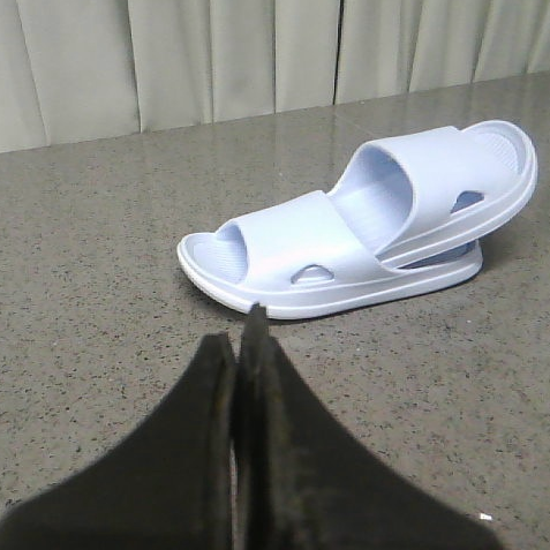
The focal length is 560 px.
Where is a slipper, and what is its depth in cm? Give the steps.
Position in the image: (394, 233)
Edge pixels: (181, 265), (534, 186)
Size in the image = √((534 − 181)² + (265 − 186)²) = 362 px
Physical size ≈ 26.0 cm
Distance from the camera = focal length × physical size ÷ size in the image = 560 × 26.0 ÷ 362 = 40.2 cm
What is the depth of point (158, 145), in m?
0.696
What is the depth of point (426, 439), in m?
0.307
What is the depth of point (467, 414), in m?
0.321
